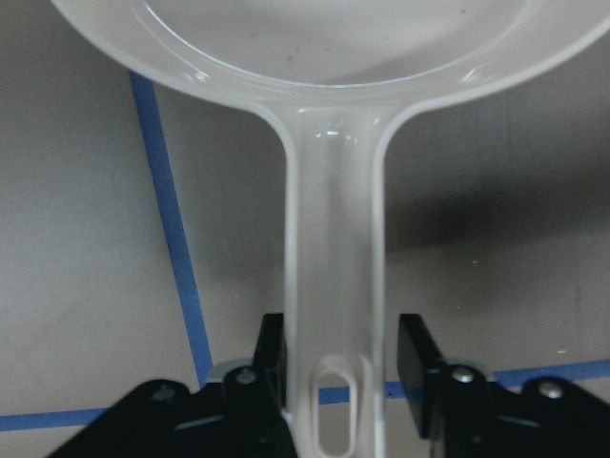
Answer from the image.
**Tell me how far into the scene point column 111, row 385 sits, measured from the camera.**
24 centimetres

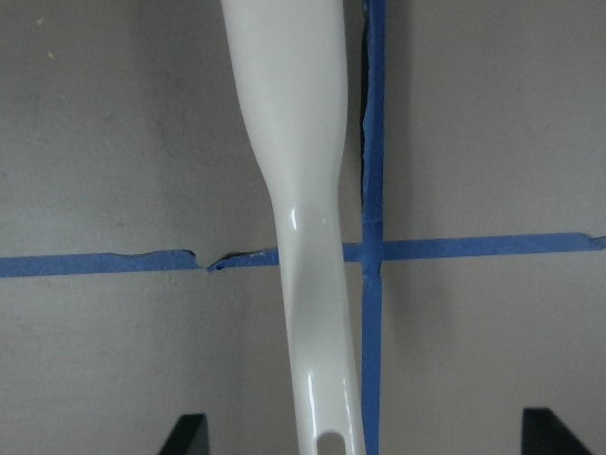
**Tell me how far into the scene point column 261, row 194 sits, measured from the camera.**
24 centimetres

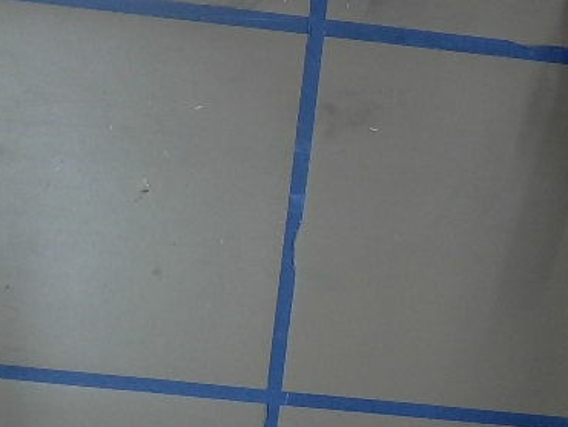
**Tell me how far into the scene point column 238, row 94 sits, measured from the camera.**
43 centimetres

